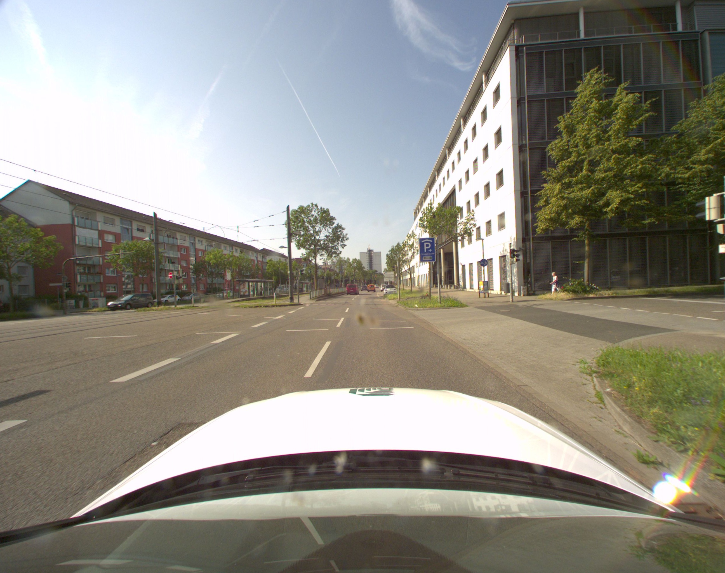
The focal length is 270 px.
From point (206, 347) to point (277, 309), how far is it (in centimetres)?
1216

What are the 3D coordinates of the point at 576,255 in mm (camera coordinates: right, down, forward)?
(15274, -2138, 19844)

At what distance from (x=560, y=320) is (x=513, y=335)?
322 cm

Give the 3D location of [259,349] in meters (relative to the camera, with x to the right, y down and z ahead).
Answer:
(-2.66, 1.58, 6.69)

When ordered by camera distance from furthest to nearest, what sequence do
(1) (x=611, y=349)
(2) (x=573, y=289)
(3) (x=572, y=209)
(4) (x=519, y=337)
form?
1. (2) (x=573, y=289)
2. (3) (x=572, y=209)
3. (4) (x=519, y=337)
4. (1) (x=611, y=349)

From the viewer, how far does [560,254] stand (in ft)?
65.4

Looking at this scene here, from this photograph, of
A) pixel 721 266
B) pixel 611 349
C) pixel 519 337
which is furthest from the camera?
pixel 721 266

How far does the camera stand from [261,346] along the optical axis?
23.5ft

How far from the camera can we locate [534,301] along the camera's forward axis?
15.8 meters

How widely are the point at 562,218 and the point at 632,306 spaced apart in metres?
5.72

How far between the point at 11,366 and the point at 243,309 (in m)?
13.5

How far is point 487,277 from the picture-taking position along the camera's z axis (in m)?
25.7

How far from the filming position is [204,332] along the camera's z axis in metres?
9.45

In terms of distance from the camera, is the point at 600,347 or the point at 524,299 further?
the point at 524,299

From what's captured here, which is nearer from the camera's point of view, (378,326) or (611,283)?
(378,326)

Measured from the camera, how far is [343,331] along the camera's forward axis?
912cm

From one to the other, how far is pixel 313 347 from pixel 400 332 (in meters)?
3.02

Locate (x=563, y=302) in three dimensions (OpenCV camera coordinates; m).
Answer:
(10.43, 0.93, 14.45)

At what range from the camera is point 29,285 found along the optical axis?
1468 inches

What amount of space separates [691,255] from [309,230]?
3625cm

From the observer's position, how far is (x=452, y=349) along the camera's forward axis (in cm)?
635

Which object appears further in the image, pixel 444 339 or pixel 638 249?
pixel 638 249

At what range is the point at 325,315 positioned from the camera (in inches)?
576
